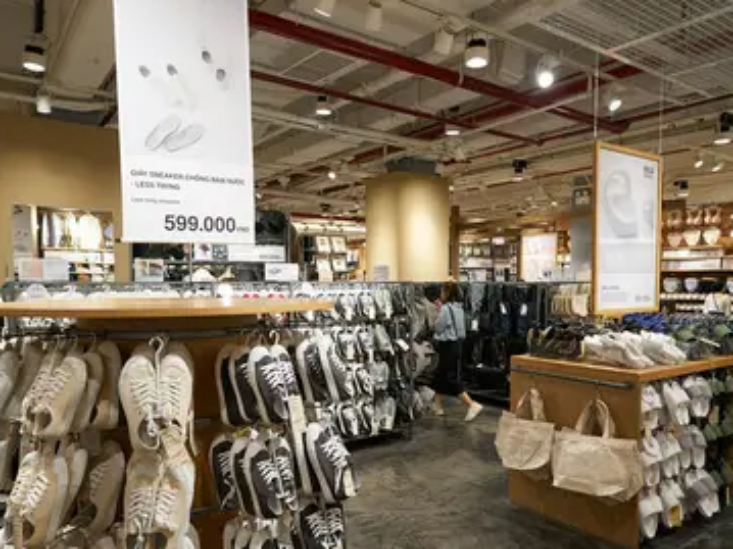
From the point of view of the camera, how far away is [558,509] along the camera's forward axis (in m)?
3.64

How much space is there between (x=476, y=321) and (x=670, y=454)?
4153 mm

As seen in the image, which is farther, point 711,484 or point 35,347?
point 711,484

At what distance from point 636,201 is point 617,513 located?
2099mm

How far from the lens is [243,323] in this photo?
2.10 metres

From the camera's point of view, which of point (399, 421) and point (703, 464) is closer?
point (703, 464)

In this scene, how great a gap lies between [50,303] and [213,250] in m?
1.93

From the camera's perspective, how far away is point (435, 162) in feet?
33.3

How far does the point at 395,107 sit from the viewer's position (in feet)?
22.2

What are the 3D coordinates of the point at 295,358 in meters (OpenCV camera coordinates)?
(-0.26, 0.31, 2.08)

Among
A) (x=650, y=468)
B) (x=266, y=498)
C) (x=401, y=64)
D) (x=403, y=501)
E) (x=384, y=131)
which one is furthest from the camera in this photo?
(x=384, y=131)

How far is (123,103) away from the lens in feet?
6.26

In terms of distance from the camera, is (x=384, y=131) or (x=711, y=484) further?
(x=384, y=131)

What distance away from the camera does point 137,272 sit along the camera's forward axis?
16.3ft

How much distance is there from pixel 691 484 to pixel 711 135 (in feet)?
18.4

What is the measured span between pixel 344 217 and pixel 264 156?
756 centimetres

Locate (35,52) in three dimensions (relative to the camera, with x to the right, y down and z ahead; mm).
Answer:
(-2763, -1847, 4973)

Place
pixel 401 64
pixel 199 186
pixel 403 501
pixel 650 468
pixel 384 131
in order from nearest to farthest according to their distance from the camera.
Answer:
pixel 199 186, pixel 650 468, pixel 403 501, pixel 401 64, pixel 384 131

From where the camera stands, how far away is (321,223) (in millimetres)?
18078

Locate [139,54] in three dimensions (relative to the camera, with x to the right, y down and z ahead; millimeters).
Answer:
(-757, -733, 1986)

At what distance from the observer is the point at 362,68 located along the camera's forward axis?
6.67 m

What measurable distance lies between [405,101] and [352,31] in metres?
1.96

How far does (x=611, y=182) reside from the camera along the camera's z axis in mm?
3844
